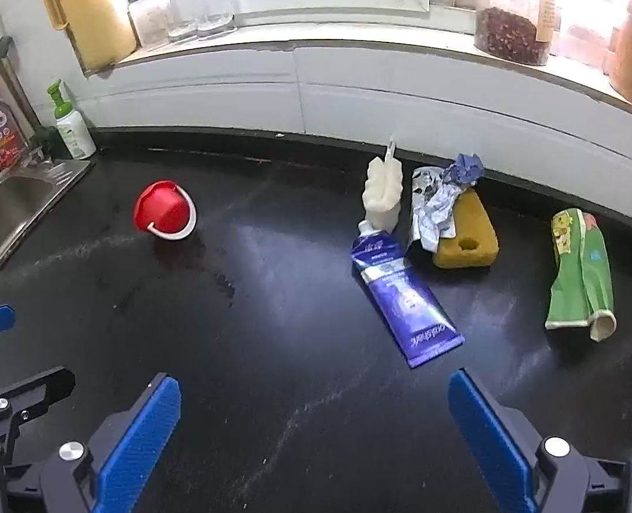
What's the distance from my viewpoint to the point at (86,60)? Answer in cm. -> Approximately 46.1 cm.
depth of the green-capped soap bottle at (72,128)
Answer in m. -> Somewhere near 0.565 m.
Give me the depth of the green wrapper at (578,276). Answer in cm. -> 26.9 cm or so.
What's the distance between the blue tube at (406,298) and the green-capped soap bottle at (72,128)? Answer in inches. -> Roughly 27.3 in in a straight line.
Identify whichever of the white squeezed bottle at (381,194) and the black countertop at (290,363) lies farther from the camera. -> The white squeezed bottle sits farther back.
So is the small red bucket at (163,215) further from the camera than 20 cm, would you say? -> Yes.
